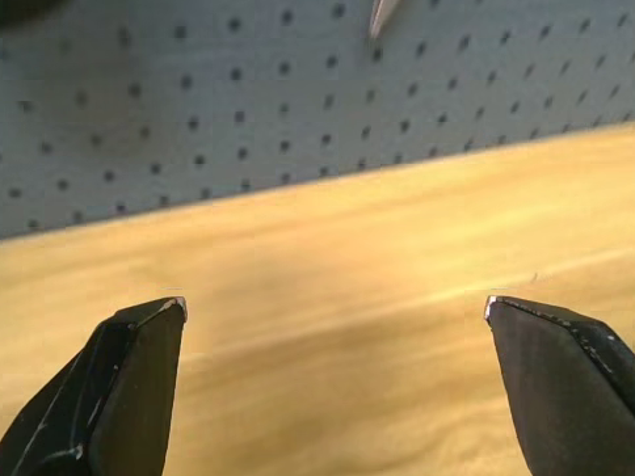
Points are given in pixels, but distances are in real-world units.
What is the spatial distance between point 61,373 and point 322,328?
0.618ft

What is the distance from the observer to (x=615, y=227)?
0.301 metres

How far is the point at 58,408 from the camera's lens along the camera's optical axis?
2.51 inches

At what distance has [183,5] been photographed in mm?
221

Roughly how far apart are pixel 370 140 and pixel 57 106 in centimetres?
16.6

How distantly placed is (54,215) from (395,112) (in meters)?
0.198

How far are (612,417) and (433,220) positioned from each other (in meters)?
0.237

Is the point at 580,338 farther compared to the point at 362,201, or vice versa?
the point at 362,201

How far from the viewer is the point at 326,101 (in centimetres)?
27.7

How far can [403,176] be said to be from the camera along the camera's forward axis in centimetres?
32.4

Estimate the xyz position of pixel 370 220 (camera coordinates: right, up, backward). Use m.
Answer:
(0.030, 0.010, -0.300)

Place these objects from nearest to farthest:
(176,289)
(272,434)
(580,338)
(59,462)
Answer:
1. (59,462)
2. (580,338)
3. (272,434)
4. (176,289)

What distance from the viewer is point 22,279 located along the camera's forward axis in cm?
26.9

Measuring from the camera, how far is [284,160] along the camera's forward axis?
29.9 centimetres

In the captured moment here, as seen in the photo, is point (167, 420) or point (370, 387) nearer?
point (167, 420)

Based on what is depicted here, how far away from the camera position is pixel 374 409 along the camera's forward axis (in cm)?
22.6

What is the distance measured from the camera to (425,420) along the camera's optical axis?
223 mm

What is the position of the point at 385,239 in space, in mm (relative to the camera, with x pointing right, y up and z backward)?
(37, -1, -292)

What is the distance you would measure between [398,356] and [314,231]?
0.288ft

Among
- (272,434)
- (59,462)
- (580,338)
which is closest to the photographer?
(59,462)

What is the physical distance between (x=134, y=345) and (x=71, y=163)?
0.707ft

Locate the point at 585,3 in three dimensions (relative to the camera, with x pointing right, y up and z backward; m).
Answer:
(0.140, 0.123, -0.282)

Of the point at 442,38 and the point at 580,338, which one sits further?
the point at 442,38
